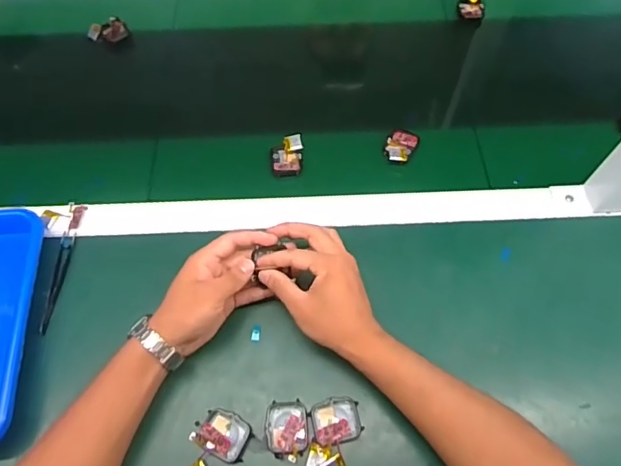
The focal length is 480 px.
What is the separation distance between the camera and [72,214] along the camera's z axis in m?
0.556

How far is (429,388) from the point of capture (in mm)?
407

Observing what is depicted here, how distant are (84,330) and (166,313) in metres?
0.143

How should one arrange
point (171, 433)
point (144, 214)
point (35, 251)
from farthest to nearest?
point (144, 214), point (35, 251), point (171, 433)

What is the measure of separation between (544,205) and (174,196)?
43.6 cm

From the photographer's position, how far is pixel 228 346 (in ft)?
1.600

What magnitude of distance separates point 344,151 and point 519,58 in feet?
2.980

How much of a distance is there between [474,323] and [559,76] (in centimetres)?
97.8

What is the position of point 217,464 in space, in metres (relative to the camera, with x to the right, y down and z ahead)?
(-0.085, 0.211, 0.438)

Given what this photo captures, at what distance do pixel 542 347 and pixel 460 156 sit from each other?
24.4 centimetres

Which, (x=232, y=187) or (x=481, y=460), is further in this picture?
(x=232, y=187)

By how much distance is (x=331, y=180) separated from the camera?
0.580m

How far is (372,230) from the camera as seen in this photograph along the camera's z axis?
543mm

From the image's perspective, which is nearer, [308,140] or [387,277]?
[387,277]

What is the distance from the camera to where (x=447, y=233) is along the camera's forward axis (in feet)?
1.743

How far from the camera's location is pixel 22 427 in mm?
459

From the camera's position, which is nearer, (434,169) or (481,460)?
(481,460)

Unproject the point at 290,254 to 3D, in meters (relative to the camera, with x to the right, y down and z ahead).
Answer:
(-0.019, 0.020, 0.455)

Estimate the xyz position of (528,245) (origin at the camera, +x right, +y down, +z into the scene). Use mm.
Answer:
(241, 13, 530)

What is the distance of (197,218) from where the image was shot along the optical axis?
56.5 cm

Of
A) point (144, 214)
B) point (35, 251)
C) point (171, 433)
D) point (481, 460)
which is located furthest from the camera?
point (144, 214)

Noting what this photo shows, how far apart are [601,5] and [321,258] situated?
64.7cm

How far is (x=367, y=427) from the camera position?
17.71 inches
